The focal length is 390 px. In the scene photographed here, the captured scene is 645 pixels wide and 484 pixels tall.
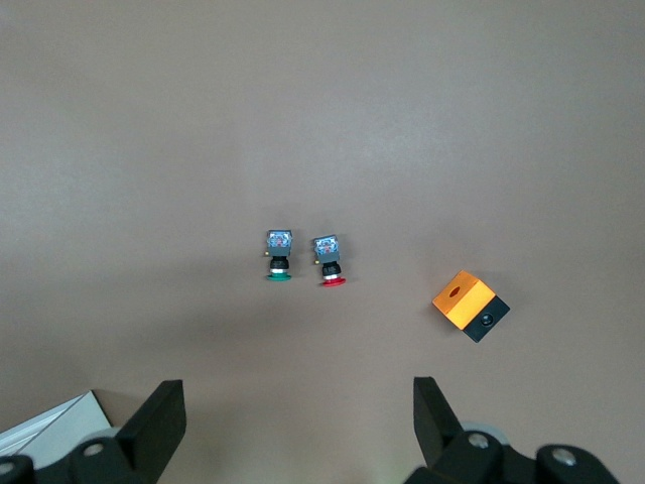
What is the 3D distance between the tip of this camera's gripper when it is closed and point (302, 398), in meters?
0.534

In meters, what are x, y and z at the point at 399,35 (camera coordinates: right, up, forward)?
(0.110, 0.307, 0.572)

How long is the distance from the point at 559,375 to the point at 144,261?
712 mm

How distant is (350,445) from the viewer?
26.42 inches

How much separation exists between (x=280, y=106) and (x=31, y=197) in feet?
1.364

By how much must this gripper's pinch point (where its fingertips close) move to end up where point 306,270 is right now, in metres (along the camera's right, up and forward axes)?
(-0.018, 0.016, 0.462)

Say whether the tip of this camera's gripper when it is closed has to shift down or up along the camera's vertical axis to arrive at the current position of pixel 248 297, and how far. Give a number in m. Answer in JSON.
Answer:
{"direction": "down", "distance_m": 0.028}

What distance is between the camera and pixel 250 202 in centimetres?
60.9

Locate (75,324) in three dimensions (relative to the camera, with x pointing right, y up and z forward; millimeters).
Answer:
(-411, -133, 636)

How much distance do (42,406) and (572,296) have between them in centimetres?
90.4

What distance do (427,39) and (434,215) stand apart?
0.261 meters

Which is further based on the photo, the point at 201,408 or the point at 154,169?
the point at 201,408

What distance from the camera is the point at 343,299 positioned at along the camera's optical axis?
63.2 cm

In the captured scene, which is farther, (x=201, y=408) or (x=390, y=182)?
(x=201, y=408)

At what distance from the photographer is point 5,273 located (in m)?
0.623

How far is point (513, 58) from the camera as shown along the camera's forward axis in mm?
577

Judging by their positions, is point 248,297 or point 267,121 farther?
point 248,297

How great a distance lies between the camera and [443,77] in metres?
0.581

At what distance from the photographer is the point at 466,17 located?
22.37 inches

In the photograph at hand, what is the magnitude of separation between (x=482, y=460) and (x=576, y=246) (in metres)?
0.638

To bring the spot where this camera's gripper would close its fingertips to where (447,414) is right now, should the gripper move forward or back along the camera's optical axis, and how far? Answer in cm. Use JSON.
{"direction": "back", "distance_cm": 4.5}

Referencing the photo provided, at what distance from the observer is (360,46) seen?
0.575 metres

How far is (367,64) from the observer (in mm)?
578

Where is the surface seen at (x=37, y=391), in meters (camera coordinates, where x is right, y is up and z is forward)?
(-0.485, -0.250, 0.652)

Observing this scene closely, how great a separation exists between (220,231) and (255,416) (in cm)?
32.1
